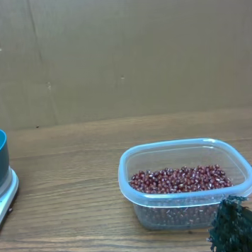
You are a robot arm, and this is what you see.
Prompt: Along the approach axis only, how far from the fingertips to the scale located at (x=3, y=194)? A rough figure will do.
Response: 8 in.

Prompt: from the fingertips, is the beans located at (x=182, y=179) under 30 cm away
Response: Yes.

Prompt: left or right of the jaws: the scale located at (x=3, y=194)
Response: Left.

